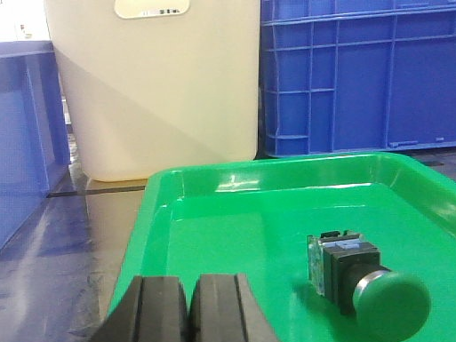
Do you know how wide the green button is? around 0.037 meters
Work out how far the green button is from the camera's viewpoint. around 0.220 meters
